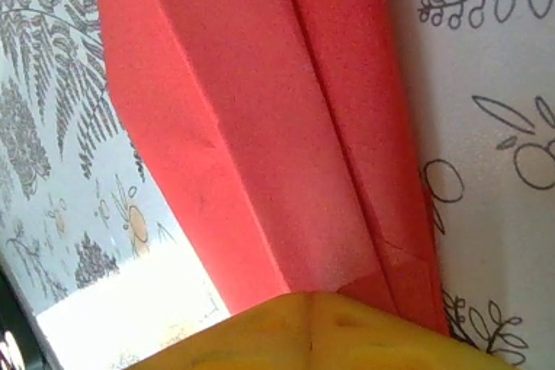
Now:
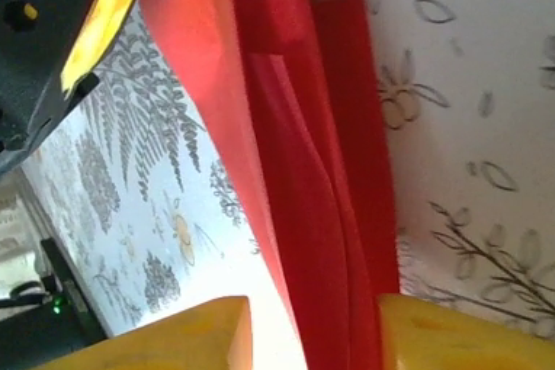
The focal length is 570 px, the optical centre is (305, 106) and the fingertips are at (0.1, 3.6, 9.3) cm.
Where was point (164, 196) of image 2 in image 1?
[116, 179]
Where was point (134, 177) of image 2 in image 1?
[73, 148]
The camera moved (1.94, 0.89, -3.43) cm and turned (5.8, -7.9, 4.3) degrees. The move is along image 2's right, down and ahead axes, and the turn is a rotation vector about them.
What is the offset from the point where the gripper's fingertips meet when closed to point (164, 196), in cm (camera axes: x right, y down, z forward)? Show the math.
Match in image 1: (116, 179)
Lens distortion: small
Corrected for the turn = (116, 179) rotated by (-5.8, 7.9, -4.3) degrees = (205, 246)
Disparity in y = 246 - 196 = 50 px
Pixels from centre = 246 - 106 = 140 px
Depth = (focal length * move down - pixels from centre * move ahead) / disparity = (570 * 0.89 - 140 * (-3.43)) / 50 = (507.3 - (-480.2)) / 50 = 987.5 / 50 = 19.8 cm
Right of the camera = (x - centre x) * depth / focal length = (164 - 305) * 19.8 / 570 = -4.9 cm
Down from the camera = (y - centre y) * depth / focal length = (196 - 106) * 19.8 / 570 = 3.1 cm
Offset = (right, down, depth) - fingertips = (-4.9, 3.1, 19.8) - (0.1, 3.6, 9.3) = (-5.0, -0.5, 10.5) cm
Between the fingers? no
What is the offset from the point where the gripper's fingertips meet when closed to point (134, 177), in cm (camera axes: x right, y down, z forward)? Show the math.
Match in image 1: (73, 148)
Lens distortion: small
Corrected for the turn = (73, 148) rotated by (-5.8, 7.9, -4.3) degrees = (163, 217)
Disparity in y = 217 - 177 = 40 px
Pixels from centre = 217 - 106 = 111 px
Depth = (focal length * move down - pixels from centre * move ahead) / disparity = (570 * 0.89 - 111 * (-3.43)) / 40 = (507.3 - (-380.73)) / 40 = 888.03 / 40 = 22.2 cm
Right of the camera = (x - centre x) * depth / focal length = (134 - 305) * 22.2 / 570 = -6.7 cm
Down from the camera = (y - centre y) * depth / focal length = (177 - 106) * 22.2 / 570 = 2.8 cm
Offset = (right, down, depth) - fingertips = (-6.7, 2.8, 22.2) - (0.1, 3.6, 9.3) = (-6.8, -0.8, 12.9) cm
Between the fingers? no
